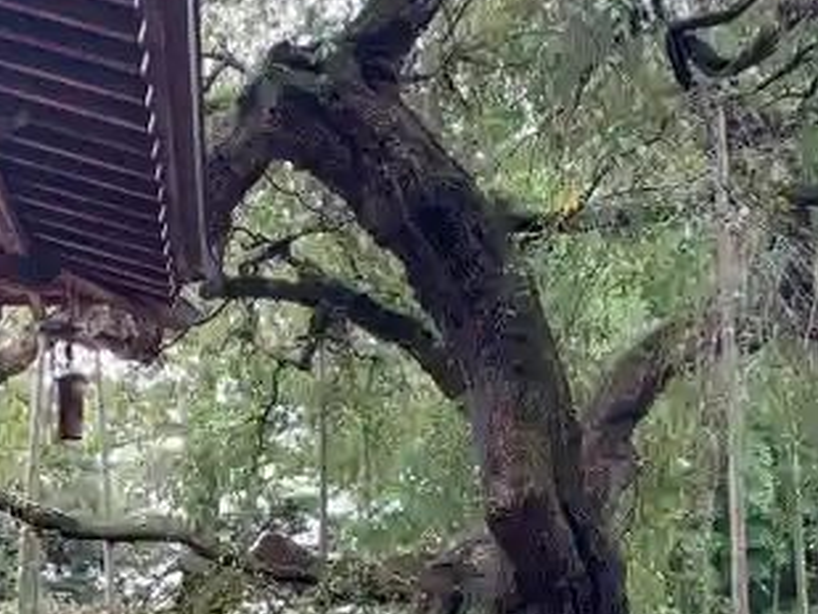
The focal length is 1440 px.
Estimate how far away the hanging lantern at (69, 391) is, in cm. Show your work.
Opposite edges: (71, 343), (71, 442)
True size ~ 35.7 cm
Size in pixels = 442 - 343 = 99 px
Depth = focal length * true size / size in pixels = 1440 * 35.7 / 99 = 519.3 cm
